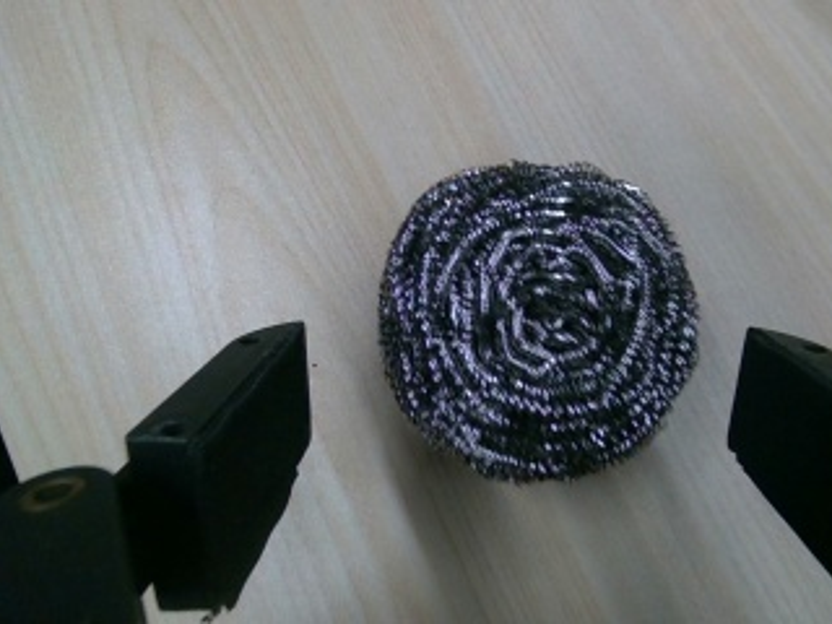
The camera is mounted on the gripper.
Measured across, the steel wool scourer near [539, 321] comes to 58 millimeters.
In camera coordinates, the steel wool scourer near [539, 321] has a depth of 102 millimeters.
